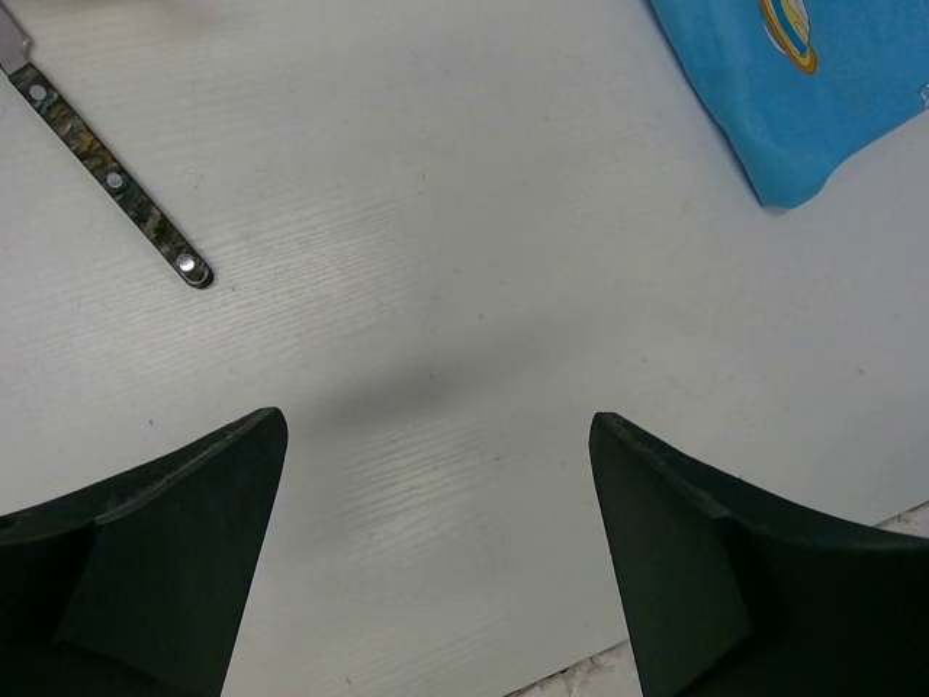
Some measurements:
(1) To tow the knife at pixel (34, 86) further from the centre of the photo, which side of it should the rope be tied to, right or left?
Solution: left
(2) If the robot turns its camera a little to the left, does the knife at pixel (34, 86) move toward the middle of the view?
Solution: yes
